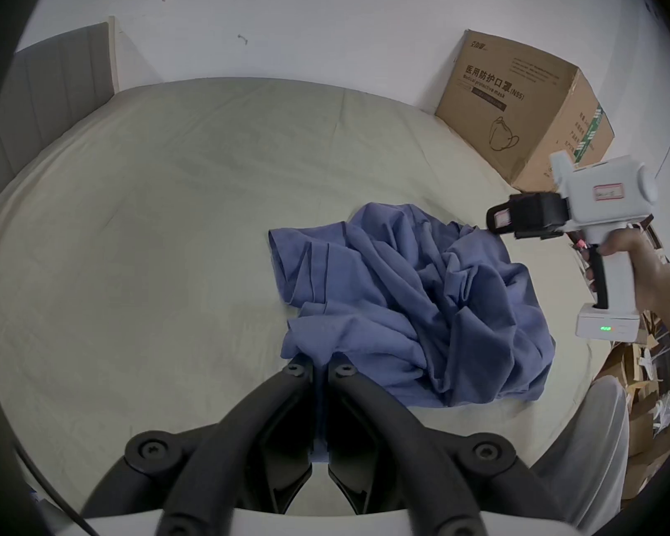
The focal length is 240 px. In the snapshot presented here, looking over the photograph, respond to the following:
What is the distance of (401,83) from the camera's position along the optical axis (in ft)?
2.673

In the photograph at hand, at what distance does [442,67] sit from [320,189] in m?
1.059

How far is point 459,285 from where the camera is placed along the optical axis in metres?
0.193

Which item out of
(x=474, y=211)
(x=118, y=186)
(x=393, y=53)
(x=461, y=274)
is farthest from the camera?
(x=393, y=53)

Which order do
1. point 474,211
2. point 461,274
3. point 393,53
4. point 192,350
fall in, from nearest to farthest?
point 192,350 → point 461,274 → point 474,211 → point 393,53

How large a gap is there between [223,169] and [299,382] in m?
0.316

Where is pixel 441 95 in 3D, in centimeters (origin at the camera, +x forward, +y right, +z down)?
(87.1, 54.0, -83.3)

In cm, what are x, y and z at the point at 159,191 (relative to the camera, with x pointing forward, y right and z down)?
(24.0, -23.1, -9.9)

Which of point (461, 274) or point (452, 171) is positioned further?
point (452, 171)

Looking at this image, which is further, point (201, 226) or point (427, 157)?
point (427, 157)

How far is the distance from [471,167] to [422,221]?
1.408ft

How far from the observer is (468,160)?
58.7cm

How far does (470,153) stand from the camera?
2.129 feet

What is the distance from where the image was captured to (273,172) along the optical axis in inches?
12.23

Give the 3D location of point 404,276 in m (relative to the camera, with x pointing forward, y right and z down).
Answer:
(0.210, 0.064, 0.008)

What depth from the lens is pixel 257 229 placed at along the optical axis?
244 millimetres

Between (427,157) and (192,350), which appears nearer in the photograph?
(192,350)

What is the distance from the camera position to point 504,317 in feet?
0.542

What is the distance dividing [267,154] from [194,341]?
0.301 metres

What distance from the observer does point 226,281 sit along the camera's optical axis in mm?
200

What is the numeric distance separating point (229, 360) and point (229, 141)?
0.356 m

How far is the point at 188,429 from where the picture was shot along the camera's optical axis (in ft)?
0.399

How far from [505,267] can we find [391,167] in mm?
278
